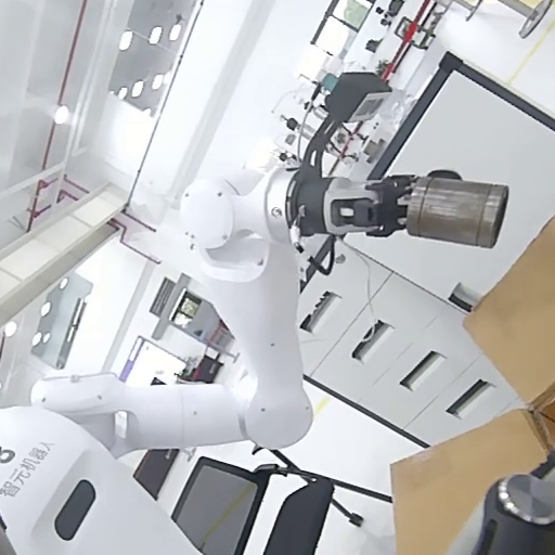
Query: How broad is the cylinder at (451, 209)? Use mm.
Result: 53
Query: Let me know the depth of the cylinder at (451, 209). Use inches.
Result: 17.1
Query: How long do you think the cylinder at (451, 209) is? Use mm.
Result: 75
